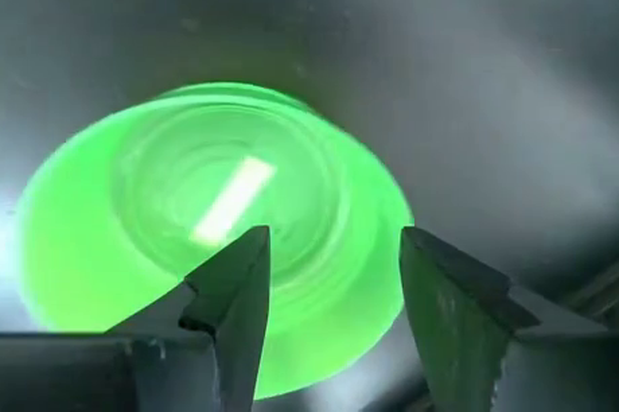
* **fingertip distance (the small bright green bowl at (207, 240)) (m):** 0.079
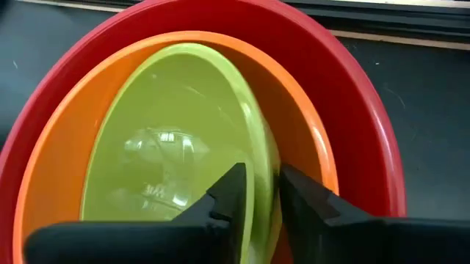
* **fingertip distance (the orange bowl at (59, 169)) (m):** 0.162
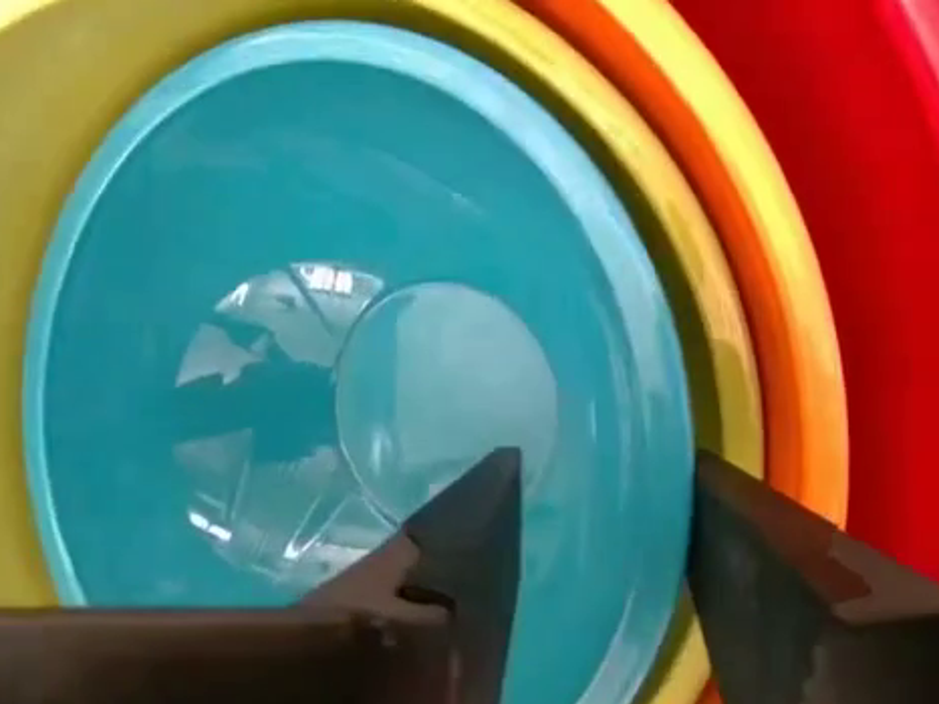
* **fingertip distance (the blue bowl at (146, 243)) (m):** 0.097
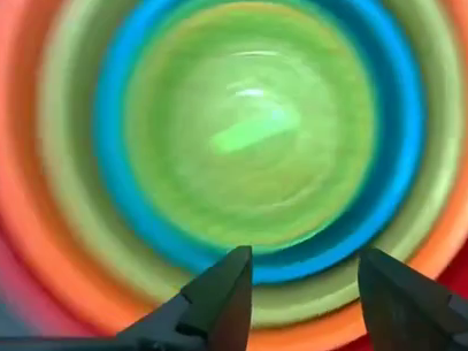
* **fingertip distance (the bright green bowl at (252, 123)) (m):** 0.111
